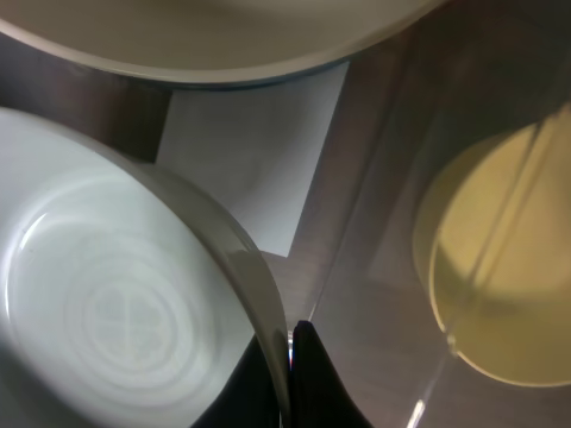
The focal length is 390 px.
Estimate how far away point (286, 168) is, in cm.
18.1
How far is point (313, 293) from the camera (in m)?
0.198
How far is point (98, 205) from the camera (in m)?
0.123
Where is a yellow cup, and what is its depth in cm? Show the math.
Position in the image: (543, 313)
Edge pixels: (539, 132), (539, 385)
Size in the image = 385 - 132 = 253 px
True size: about 12.2 cm
Depth = focal length * true size / size in the image = 390 * 12.2 / 253 = 18.8 cm
